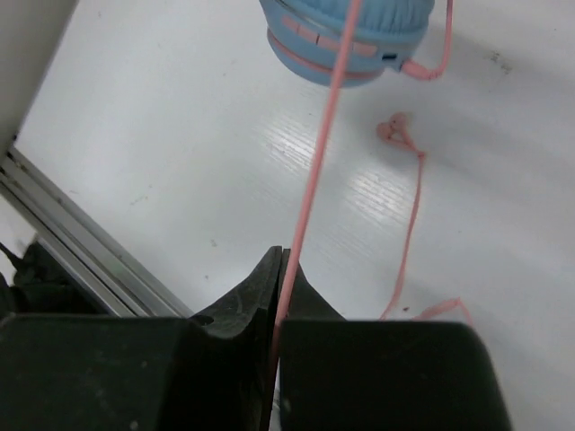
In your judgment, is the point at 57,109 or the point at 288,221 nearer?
the point at 288,221

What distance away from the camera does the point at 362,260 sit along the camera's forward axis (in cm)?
34.6

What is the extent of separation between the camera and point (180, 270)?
42.1 centimetres

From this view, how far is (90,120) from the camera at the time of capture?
19.18 inches

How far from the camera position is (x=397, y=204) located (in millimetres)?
337

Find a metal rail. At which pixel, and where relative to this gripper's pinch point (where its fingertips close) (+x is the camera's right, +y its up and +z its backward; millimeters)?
(81,242), offset (-298, -23, -346)

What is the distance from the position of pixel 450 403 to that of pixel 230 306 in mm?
64

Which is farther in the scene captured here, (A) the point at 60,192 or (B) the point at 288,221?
(A) the point at 60,192

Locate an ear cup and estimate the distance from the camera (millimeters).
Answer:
(391, 20), 153 millimeters

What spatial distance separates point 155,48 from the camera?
0.453 metres

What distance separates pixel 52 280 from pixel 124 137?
8.55 inches

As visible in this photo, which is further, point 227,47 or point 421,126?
point 227,47

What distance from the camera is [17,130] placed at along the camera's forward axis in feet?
1.877

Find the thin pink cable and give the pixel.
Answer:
(314,171)

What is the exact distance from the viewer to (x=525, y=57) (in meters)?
0.307

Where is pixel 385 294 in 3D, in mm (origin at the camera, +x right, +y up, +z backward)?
(86, -78, -336)

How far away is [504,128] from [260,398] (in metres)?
0.329

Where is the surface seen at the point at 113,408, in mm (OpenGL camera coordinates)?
(-15, -16, -29)

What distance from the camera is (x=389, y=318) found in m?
0.328

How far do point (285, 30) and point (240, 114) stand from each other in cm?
24.0
